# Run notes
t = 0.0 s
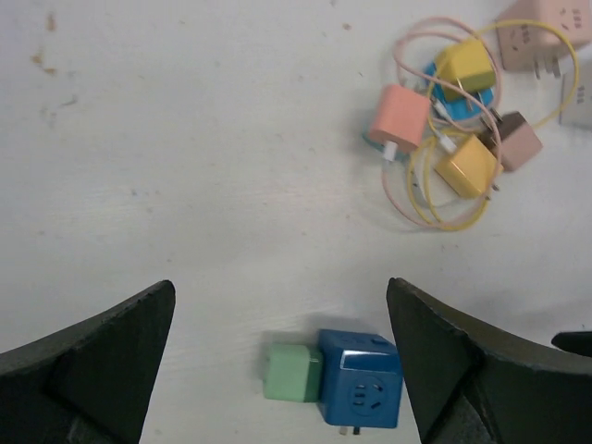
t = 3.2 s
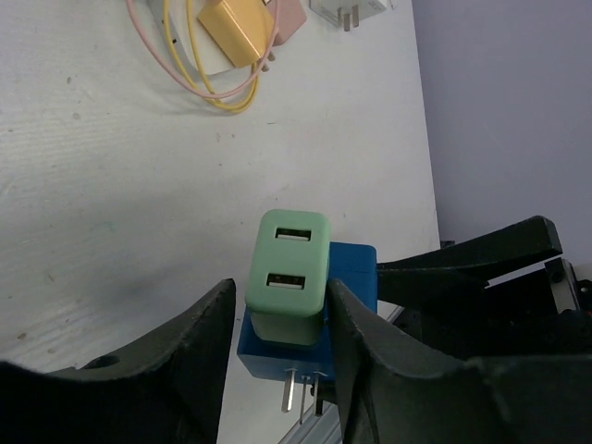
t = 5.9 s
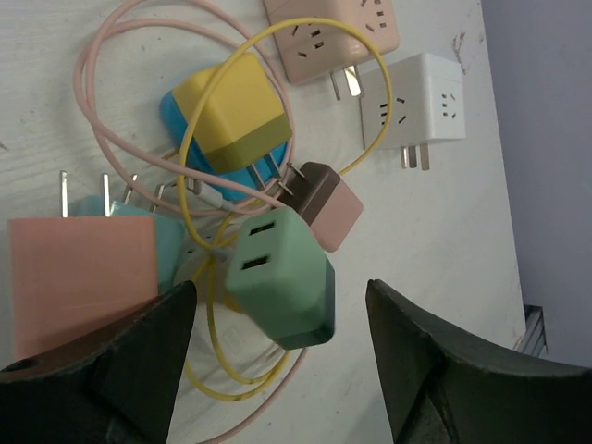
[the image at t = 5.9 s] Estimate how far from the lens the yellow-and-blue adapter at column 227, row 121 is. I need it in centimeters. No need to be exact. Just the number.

15

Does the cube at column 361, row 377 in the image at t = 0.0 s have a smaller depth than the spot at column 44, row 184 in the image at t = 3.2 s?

no

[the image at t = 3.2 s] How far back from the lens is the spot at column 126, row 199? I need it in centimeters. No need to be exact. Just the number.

22

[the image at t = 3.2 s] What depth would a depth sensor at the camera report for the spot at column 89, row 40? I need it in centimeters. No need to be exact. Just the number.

20

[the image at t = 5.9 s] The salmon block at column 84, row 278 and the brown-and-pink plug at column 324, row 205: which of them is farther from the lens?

brown-and-pink plug

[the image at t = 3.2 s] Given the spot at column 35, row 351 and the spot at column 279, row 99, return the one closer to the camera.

spot at column 35, row 351

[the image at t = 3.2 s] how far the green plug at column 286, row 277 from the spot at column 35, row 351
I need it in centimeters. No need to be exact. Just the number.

15

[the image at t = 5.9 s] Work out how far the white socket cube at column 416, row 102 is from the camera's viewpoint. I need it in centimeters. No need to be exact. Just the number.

25

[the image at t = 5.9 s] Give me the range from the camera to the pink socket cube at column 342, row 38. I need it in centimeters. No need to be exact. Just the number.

19

